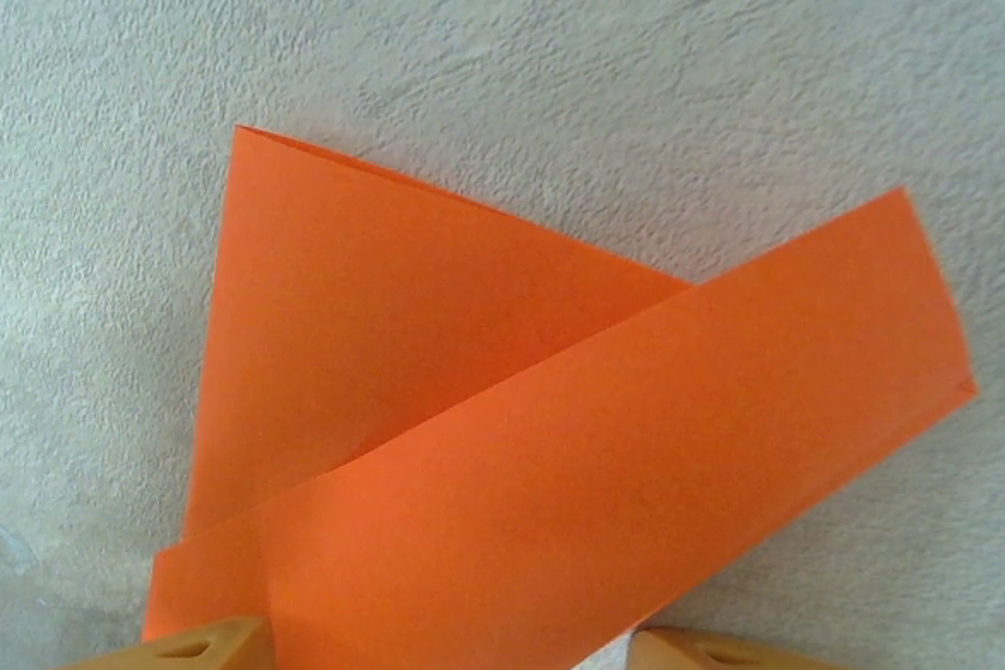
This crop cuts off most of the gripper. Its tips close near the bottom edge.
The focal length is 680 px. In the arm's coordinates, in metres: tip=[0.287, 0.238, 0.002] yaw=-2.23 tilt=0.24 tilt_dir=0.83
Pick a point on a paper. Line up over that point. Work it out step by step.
Paper: pixel (427, 374)
Spot straight below the gripper: (461, 647)
Gap right in the picture ≈ -0.003 m
Gap up in the picture ≈ 0.042 m
Picture right, in the arm's axes = (cos(yaw), sin(yaw)) = (cos(-2.23), sin(-2.23)) = (-0.612, -0.790)
Picture up, in the arm's axes = (-sin(yaw), cos(yaw)) = (0.790, -0.612)
Move = gap right × picture right + gap up × picture up = -0.003 × (-0.612, -0.790) + 0.042 × (0.790, -0.612) = (0.035, -0.023) m
New position = tip + move = (0.287, 0.238) + (0.035, -0.023) = (0.322, 0.215) m
Distance to move = √(0.035² + (-0.023)²) = 0.042 m
Already lined up (within 0.02 m)? 0.042 ≥ 0.02, so no
